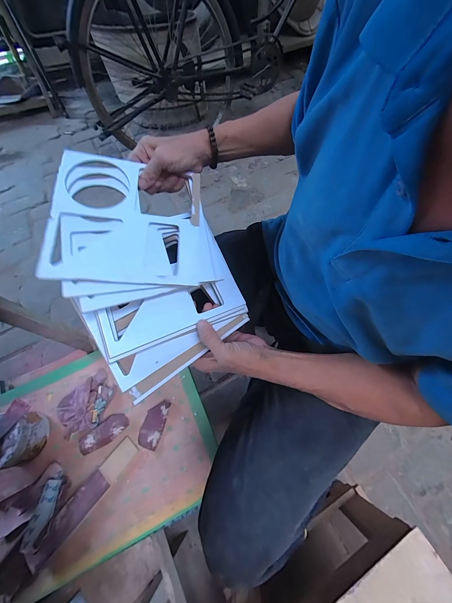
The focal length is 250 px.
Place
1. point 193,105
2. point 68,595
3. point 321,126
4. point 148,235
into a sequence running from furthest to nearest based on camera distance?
point 193,105, point 68,595, point 148,235, point 321,126

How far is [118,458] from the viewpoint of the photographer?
1.887ft

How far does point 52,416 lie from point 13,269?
79.7 centimetres

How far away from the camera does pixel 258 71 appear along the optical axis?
3.949ft

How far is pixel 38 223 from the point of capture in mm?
1201

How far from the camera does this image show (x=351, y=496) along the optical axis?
1.923ft

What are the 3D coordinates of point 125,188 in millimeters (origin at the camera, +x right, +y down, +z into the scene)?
(-158, -182, 389)

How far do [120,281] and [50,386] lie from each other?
0.480 m

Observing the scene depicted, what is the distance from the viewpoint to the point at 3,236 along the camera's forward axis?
118.6cm

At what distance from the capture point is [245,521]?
0.301 meters

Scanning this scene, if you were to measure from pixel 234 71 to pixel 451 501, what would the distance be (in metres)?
1.836

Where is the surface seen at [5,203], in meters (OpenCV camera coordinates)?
(-1.116, -0.507, 1.275)

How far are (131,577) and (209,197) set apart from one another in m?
1.252

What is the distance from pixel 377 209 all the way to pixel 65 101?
88.62 inches

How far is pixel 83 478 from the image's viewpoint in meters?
0.571

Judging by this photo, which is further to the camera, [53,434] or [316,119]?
[53,434]

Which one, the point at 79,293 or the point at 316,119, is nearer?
the point at 316,119

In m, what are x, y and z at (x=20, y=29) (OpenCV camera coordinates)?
(-1.111, -1.490, 1.286)

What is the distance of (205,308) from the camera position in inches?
15.01

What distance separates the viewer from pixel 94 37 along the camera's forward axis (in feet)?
3.569

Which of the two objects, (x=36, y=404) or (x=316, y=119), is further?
(x=36, y=404)

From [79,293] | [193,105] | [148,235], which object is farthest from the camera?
[193,105]

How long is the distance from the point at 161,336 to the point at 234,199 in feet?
3.335
